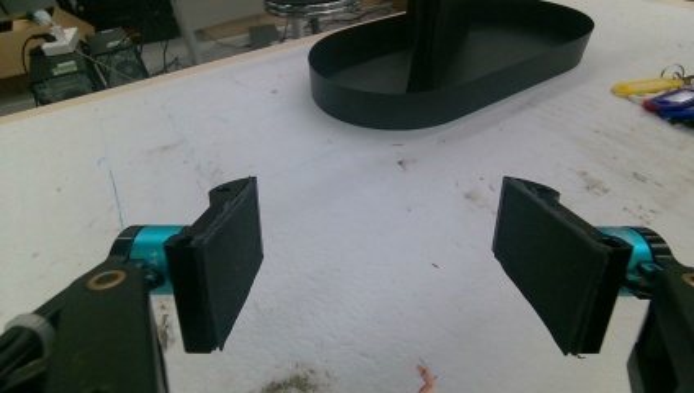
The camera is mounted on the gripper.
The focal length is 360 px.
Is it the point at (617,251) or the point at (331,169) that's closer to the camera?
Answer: point at (617,251)
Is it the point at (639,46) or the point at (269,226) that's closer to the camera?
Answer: point at (269,226)
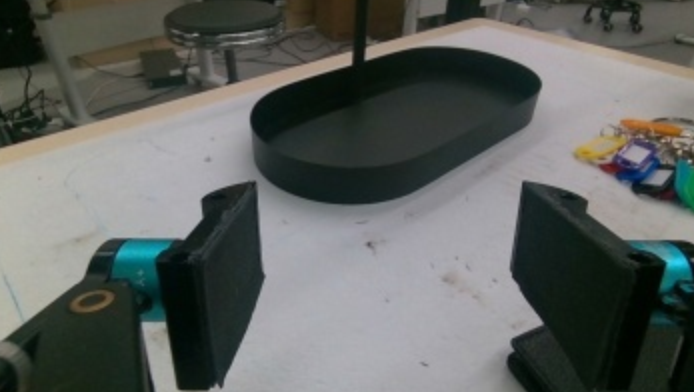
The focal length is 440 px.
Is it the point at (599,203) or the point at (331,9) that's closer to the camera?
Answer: point at (599,203)
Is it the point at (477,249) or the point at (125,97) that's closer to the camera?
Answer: point at (477,249)
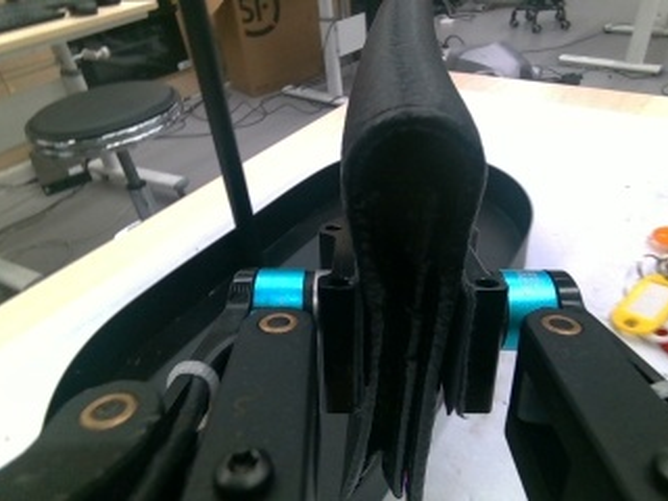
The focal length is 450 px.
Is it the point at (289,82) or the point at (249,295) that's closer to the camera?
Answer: point at (249,295)
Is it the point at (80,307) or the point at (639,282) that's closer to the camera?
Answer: point at (639,282)
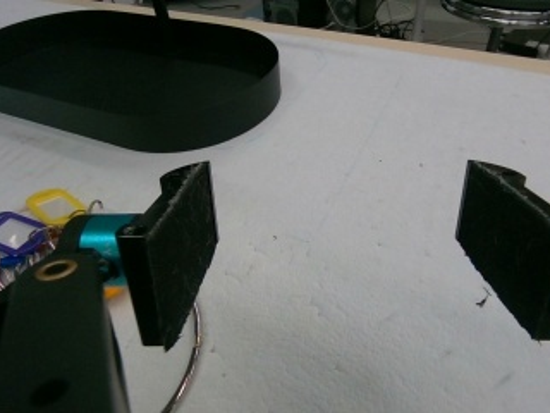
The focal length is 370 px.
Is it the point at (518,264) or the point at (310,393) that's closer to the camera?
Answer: point at (518,264)
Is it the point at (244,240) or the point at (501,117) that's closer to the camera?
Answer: point at (244,240)
